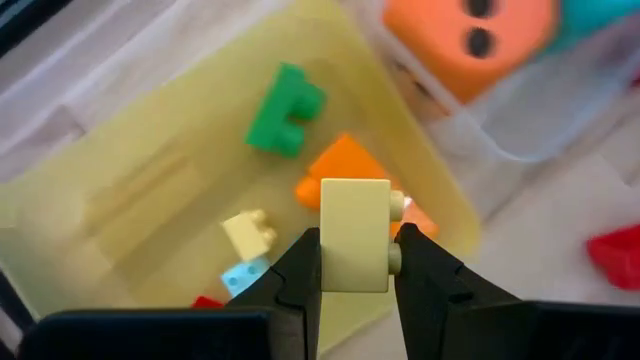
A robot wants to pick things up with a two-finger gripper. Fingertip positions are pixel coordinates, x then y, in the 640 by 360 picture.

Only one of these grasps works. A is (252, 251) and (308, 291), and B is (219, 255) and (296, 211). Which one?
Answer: B

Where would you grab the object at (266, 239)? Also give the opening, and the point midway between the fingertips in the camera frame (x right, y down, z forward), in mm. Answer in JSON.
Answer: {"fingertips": [[229, 245], [282, 214]], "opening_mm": 47, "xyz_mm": [-52, 36, 249]}

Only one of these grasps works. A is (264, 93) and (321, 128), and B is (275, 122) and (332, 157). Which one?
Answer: A

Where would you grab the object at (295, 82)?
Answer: [[256, 101], [324, 136]]

